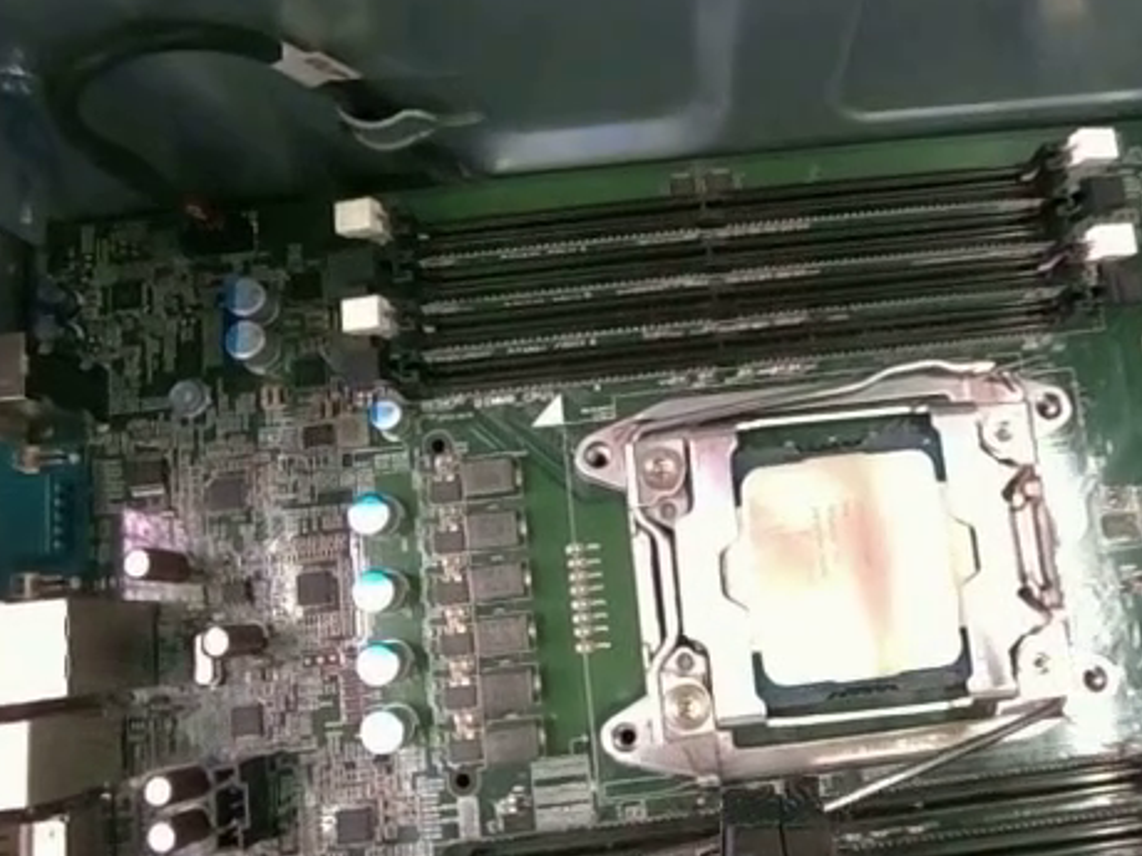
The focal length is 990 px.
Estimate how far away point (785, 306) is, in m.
0.206
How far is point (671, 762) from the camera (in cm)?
19.1
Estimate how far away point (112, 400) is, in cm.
20.0
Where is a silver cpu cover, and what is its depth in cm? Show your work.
Pixel: (845, 571)
Edges: (640, 587), (1053, 550)
Size in pixels = sqrt((1053 - 640)**2 + (587 - 550)**2) = 415 px
Real size ~ 8.2 cm
Depth = focal length * real size / size in pixels = 990 * 8.2 / 415 = 19.6 cm
